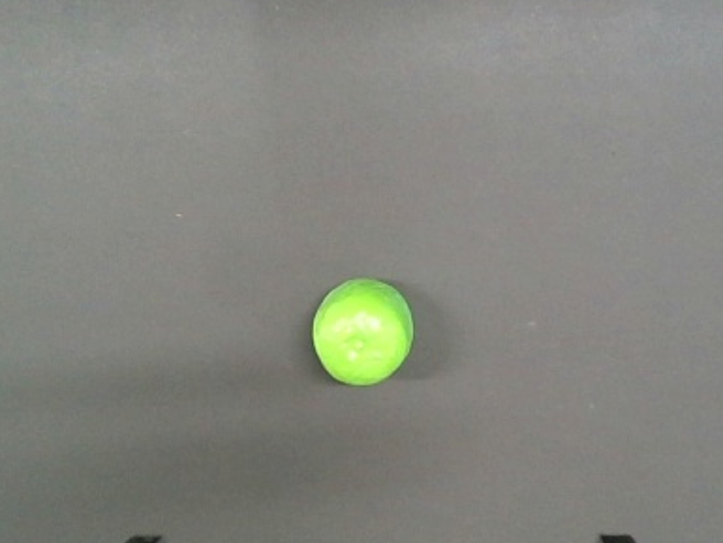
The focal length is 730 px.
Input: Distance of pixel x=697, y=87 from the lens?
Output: 53.5 cm
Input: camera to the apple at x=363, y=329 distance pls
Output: 52.7 cm
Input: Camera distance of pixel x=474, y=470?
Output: 60.2 cm
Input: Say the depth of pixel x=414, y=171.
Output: 56.2 cm
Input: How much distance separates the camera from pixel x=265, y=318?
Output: 59.1 cm
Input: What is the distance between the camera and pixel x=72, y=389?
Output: 61.3 cm
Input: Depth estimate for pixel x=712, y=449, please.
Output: 58.4 cm
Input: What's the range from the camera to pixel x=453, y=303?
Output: 57.8 cm
